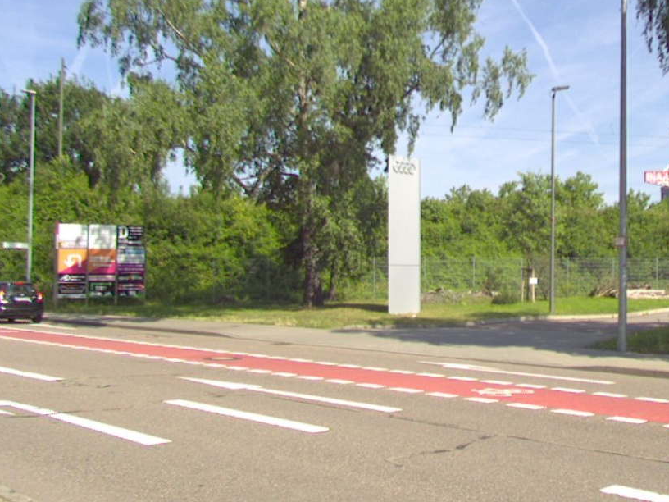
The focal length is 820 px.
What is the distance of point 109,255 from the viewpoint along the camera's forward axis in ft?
134

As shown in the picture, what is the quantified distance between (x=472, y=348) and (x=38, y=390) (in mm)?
10205

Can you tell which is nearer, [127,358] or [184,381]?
[184,381]

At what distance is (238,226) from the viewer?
47.7 m

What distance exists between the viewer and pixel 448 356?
17.8 m

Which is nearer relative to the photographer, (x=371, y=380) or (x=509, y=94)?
(x=371, y=380)

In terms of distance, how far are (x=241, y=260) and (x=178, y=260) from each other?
3513 millimetres

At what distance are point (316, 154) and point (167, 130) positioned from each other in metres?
8.95

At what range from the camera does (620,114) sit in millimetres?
16968

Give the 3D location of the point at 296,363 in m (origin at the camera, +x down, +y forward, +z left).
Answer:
(2.11, 16.00, 0.69)

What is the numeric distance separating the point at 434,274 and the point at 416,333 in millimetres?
22700

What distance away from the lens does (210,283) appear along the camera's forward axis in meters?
45.0

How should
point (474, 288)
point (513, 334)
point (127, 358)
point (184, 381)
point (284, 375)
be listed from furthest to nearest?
point (474, 288)
point (513, 334)
point (127, 358)
point (284, 375)
point (184, 381)

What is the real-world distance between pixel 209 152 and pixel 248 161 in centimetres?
719

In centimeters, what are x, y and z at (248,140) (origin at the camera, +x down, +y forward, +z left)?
(-413, 3250, 322)

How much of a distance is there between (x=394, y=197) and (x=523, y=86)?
21.6 feet

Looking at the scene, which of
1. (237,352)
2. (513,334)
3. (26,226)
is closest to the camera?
(237,352)

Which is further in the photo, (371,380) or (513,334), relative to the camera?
(513,334)

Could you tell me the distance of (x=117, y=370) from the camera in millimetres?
14686

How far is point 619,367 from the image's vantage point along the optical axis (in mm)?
14468

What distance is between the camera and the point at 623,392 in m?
11.6

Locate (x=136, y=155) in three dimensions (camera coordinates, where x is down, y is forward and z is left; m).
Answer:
(-2.99, 27.50, 6.21)

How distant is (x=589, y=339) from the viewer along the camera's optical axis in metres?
21.2
